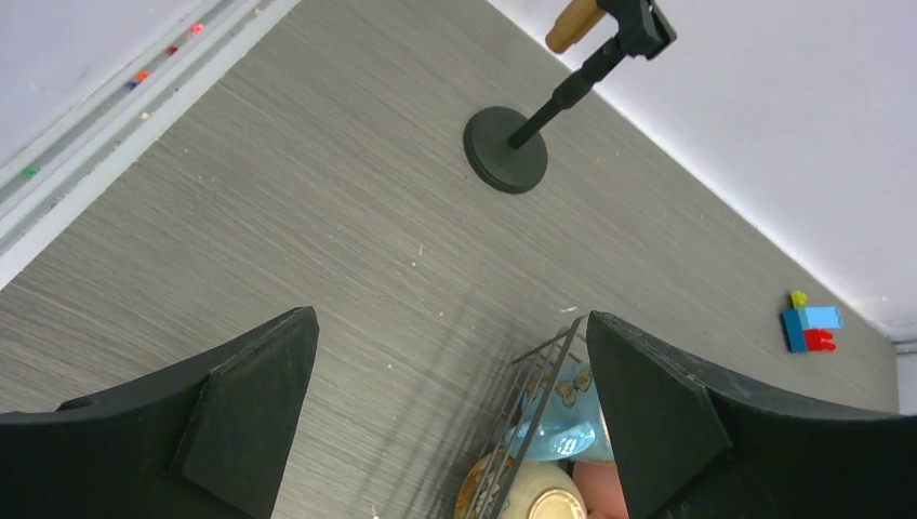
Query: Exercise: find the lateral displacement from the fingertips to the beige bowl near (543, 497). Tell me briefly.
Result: Approximately 6.9 centimeters right.
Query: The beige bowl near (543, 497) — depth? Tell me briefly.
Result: Close to 35.9 centimeters.
